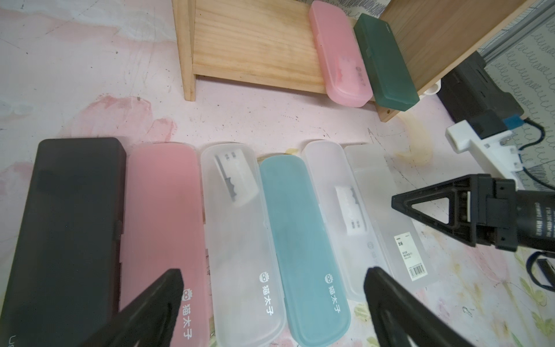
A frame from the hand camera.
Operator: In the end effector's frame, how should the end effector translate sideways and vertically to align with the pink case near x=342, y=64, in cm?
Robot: Aligning the claw with the pink case near x=342, y=64 in the gripper's frame takes 10.8cm to the right and 8.7cm up.
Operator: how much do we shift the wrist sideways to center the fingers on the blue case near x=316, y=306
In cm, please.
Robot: Roughly 5.0cm to the right for the blue case near x=316, y=306.
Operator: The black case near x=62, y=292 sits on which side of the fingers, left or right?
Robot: Left.
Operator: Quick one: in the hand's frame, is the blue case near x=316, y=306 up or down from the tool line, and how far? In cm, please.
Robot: The TCP, moving up or down in the end effector's frame to center on the blue case near x=316, y=306, needs to go 14.8cm down.
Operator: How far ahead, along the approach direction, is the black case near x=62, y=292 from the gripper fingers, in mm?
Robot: The black case near x=62, y=292 is 40mm ahead.
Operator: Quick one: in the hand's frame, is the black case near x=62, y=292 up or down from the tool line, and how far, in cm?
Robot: The gripper's vertical error to the black case near x=62, y=292, expressed in its own frame, is 7.4cm down.
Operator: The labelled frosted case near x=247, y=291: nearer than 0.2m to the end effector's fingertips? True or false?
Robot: True.
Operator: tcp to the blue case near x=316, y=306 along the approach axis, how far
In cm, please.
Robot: Roughly 7.1cm.
